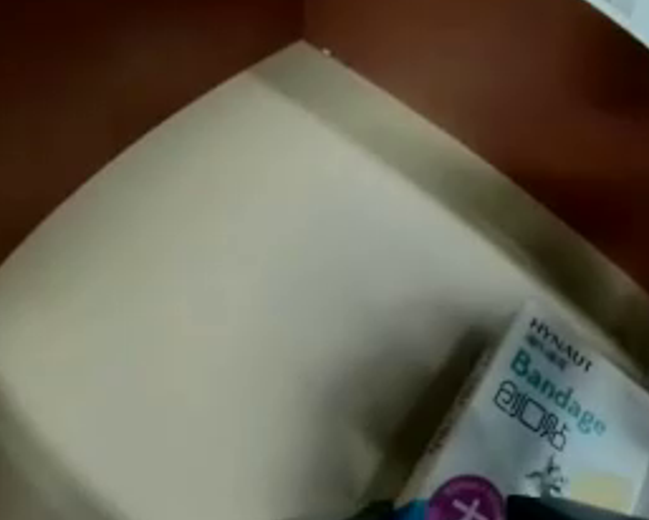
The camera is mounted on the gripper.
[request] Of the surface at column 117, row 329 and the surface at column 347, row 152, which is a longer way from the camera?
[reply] The surface at column 347, row 152
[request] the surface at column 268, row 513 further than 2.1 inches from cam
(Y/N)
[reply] Y
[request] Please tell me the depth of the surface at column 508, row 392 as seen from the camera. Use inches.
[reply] ~4.7 inches
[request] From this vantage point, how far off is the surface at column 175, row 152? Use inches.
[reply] ~7.4 inches
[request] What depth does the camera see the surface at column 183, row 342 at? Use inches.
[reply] ~5.8 inches
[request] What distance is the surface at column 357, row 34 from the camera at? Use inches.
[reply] ~8.0 inches
